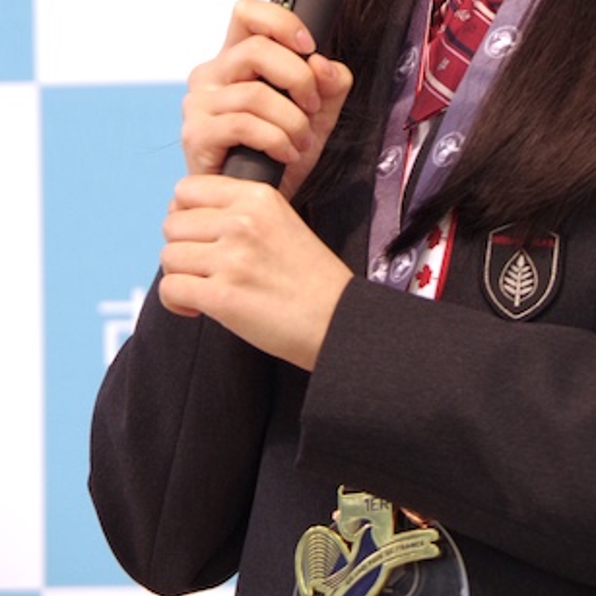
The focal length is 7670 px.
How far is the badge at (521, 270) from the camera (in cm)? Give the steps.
Opposite edges: (511, 230), (511, 320)
Actual span: about 4.4 cm
Span in the image = 320 - 230 = 90 px
Distance from the camera = focal length * actual span / span in the image = 7670 * 4.4 / 90 = 375.0 cm
